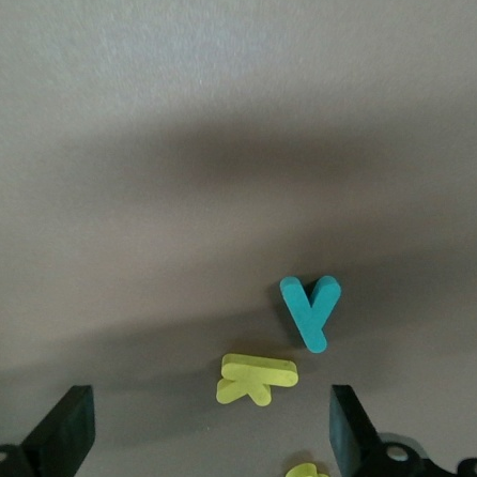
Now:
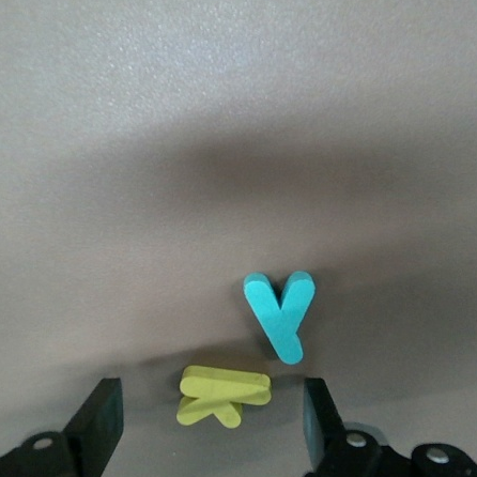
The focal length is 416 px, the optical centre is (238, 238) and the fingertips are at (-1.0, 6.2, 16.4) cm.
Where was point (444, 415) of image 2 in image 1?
[456, 402]
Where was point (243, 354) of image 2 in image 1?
[271, 340]
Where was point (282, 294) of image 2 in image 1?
[313, 294]
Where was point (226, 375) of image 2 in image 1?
[259, 361]
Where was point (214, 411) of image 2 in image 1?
[248, 392]
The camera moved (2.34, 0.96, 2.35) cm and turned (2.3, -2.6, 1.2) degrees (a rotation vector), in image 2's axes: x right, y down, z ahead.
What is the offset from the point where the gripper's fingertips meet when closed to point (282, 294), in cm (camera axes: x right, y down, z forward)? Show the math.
Match in image 1: (313, 294)
Lens distortion: small
Without the rotation = (313, 294) rotated by (-2.3, 2.6, -1.2) degrees = (335, 310)
Disparity in x = 335 - 282 = 53 px
Pixels from centre = 335 - 238 = 97 px
Depth = (focal length * move right - pixels from centre * move ahead) / disparity = (416 * 2.34 - 97 * 2.35) / 53 = (973.44 - 227.95) / 53 = 745.49 / 53 = 14.1 cm
Right of the camera = (x - centre x) * depth / focal length = (282 - 238) * 14.1 / 416 = 1.5 cm
Down from the camera = (y - centre y) * depth / focal length = (294 - 238) * 14.1 / 416 = 1.9 cm
Offset = (right, down, depth) - fingertips = (1.5, 1.9, 14.1) - (-1.0, 6.2, 16.4) = (2.5, -4.3, -2.3) cm
Would closing now pinch that exact spot? no
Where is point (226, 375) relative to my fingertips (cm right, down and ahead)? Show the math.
Match in image 1: (259, 361)
Lens distortion: small
Without the rotation = (259, 361) rotated by (-2.3, 2.6, -1.2) degrees = (281, 379)
Disparity in x = 281 - 226 = 55 px
Pixels from centre = 281 - 238 = 43 px
Depth = (focal length * move right - pixels from centre * move ahead) / disparity = (416 * 2.34 - 43 * 2.35) / 55 = (973.44 - 101.05) / 55 = 872.39 / 55 = 15.9 cm
Right of the camera = (x - centre x) * depth / focal length = (226 - 238) * 15.9 / 416 = -0.5 cm
Down from the camera = (y - centre y) * depth / focal length = (375 - 238) * 15.9 / 416 = 5.2 cm
Offset = (right, down, depth) - fingertips = (-0.5, 5.2, 15.9) - (-1.0, 6.2, 16.4) = (0.5, -1.0, -0.5) cm
Would closing now pinch that exact spot? maybe
